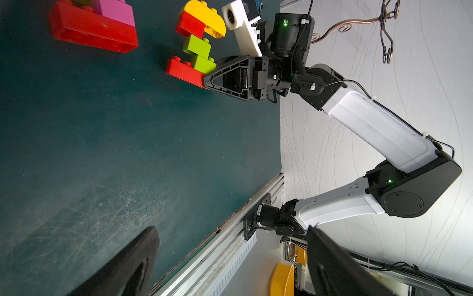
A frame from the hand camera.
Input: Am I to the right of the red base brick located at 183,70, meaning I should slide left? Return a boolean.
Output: True
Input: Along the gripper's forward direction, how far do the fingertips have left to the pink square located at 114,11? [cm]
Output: 13.7 cm.
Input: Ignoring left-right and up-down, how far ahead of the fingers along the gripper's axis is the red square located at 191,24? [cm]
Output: 19.1 cm.
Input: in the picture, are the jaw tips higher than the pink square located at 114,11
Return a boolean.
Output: False.
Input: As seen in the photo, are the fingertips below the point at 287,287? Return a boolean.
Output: False.
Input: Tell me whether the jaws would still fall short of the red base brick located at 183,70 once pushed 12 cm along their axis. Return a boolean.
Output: True
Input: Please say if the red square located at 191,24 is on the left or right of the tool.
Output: Left.
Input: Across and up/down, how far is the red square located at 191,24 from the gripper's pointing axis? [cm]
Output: 5.5 cm to the left, 11.9 cm up.
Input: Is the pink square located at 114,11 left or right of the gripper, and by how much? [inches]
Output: 4.6 in to the left.
